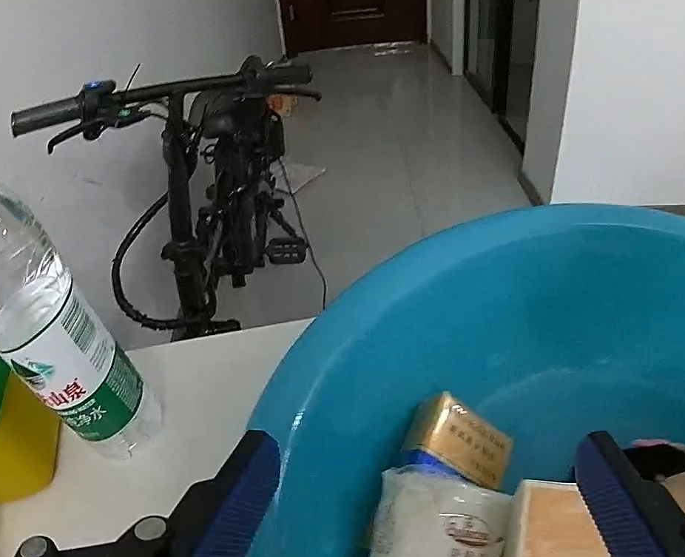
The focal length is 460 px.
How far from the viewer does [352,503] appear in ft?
0.57

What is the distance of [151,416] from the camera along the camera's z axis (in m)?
0.26

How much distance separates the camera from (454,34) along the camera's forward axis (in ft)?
8.84

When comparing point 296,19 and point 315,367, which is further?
point 296,19

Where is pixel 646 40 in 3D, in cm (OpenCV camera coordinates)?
(87.8, -76.6, 102.0)

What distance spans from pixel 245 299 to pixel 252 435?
52.41 inches

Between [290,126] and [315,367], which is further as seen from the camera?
[290,126]

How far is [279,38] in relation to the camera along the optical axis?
10.968ft

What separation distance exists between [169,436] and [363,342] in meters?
0.17

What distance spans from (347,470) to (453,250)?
11.4 centimetres

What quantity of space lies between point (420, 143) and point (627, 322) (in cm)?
196.5

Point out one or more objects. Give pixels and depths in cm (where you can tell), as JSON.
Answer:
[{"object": "orange-topped box", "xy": [558, 547], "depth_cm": 12.7}, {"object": "green-capped water bottle", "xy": [37, 303]}, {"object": "gold box", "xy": [462, 436], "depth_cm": 19.7}, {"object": "blue plastic basin", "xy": [399, 333], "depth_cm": 20.0}, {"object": "yellow-green holder", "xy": [0, 444]}, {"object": "bicycle", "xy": [222, 185], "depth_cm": 106.4}]

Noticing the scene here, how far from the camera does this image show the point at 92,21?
869mm

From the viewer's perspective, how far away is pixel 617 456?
8.1cm

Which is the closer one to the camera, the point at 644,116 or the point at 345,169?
the point at 644,116

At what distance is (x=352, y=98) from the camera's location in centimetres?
261.6

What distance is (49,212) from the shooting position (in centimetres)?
76.2

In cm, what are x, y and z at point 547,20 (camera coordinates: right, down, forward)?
(62.9, -87.8, 121.7)
